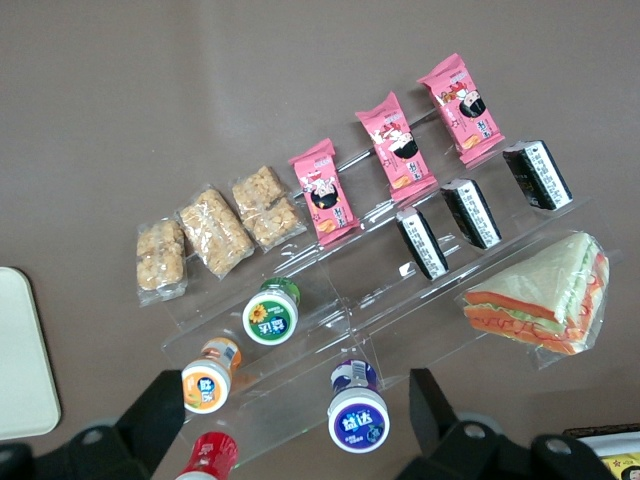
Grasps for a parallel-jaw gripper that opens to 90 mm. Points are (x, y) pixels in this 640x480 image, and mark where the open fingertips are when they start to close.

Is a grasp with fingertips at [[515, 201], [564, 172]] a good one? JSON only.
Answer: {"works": true}

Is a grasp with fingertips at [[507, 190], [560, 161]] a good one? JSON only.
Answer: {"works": true}

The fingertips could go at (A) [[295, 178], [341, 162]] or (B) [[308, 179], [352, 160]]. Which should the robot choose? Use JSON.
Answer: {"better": "A", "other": "finger_hits_object"}

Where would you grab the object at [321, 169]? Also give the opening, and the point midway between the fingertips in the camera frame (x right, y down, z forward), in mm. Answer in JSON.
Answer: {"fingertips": [[302, 211], [350, 188]], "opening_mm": 70, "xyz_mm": [2, -53, 509]}

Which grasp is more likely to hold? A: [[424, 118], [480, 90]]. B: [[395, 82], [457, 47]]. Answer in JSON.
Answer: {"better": "A", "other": "slips"}

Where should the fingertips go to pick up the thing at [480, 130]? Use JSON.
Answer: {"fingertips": [[428, 133], [488, 100]]}

